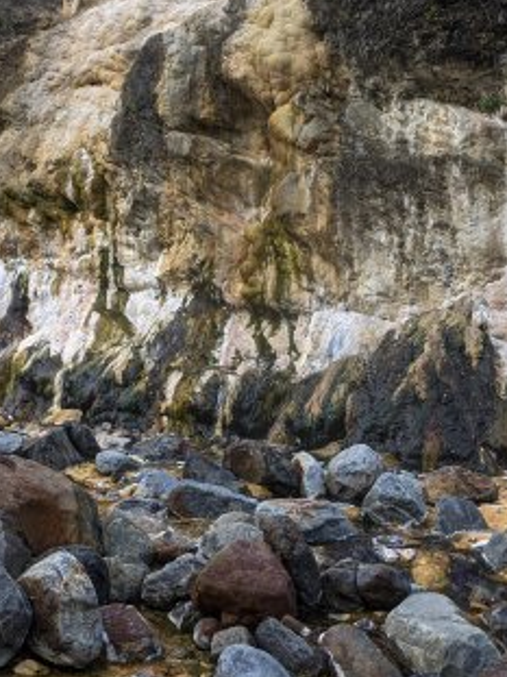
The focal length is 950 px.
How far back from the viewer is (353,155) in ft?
34.2

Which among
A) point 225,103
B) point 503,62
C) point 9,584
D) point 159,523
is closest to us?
point 9,584

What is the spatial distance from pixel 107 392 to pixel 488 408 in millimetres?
4485

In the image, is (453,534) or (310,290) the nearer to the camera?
(453,534)

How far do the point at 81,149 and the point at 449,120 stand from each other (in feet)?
17.7

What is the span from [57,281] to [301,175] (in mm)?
3985

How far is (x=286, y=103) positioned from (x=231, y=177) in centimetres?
113

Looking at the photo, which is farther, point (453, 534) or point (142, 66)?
point (142, 66)

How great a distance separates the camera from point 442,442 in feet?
29.5

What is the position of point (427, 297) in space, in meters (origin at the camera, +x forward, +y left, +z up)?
(10.00, -1.79, 0.43)

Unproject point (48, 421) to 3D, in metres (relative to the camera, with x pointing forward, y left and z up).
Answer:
(11.32, 2.48, -1.00)

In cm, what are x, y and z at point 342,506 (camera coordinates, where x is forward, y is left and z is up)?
(768, -70, -134)

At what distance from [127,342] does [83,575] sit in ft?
23.0

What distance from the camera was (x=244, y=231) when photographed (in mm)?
11441

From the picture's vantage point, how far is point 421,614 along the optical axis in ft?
16.0

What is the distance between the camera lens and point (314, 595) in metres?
5.33

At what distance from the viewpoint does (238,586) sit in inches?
198

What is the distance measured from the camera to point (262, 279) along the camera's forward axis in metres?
11.1

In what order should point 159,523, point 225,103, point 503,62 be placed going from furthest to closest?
point 225,103 > point 503,62 > point 159,523

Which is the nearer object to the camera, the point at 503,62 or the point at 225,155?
the point at 503,62

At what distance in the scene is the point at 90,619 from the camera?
469cm

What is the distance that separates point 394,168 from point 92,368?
435 centimetres

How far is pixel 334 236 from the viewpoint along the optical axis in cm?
1057
